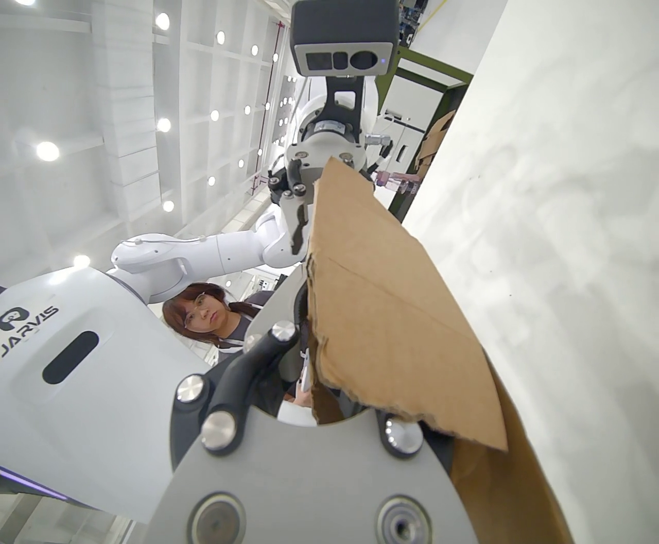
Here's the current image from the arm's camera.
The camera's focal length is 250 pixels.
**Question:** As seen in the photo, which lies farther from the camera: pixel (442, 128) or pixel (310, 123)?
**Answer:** Pixel (442, 128).

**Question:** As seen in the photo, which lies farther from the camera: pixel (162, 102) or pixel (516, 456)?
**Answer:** Pixel (162, 102).

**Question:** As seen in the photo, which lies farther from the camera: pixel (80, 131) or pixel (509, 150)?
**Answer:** Pixel (80, 131).

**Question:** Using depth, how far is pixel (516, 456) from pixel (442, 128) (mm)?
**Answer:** The distance is about 974 mm.

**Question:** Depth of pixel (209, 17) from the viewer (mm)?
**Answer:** It's about 3889 mm away.

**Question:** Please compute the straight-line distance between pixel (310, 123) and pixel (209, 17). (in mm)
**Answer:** 5720 mm or so.

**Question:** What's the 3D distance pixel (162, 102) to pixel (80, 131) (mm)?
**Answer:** Estimated: 1372 mm.

